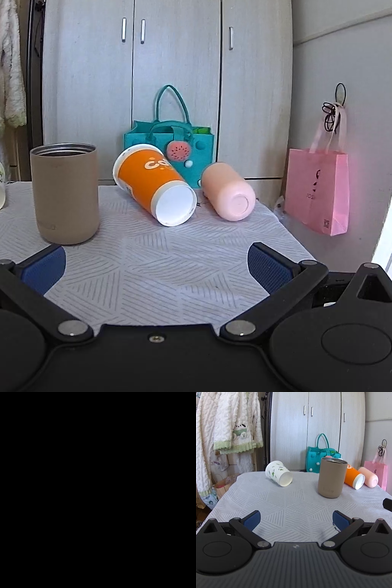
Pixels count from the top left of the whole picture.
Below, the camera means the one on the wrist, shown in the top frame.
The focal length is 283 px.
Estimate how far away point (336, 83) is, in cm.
81.9
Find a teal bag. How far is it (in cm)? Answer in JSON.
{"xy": [169, 146], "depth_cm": 88.9}
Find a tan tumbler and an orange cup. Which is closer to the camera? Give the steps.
Tan tumbler: pixel (64, 193), depth ≈ 27.6 cm
Orange cup: pixel (153, 183), depth ≈ 35.9 cm
Comparison: 27.6 < 35.9
Answer: tan tumbler
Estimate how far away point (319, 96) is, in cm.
94.4
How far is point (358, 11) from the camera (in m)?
0.614
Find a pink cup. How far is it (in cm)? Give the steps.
Position in the image: (228, 190)
Edge pixels: (212, 206), (242, 178)
Apparent size = √((242 - 212)² + (206 - 178)²) = 41 px
Physical size ≈ 5.6 cm
Distance from the camera = focal length · physical size / apparent size = 283 · 5.6 / 41 = 38.7 cm
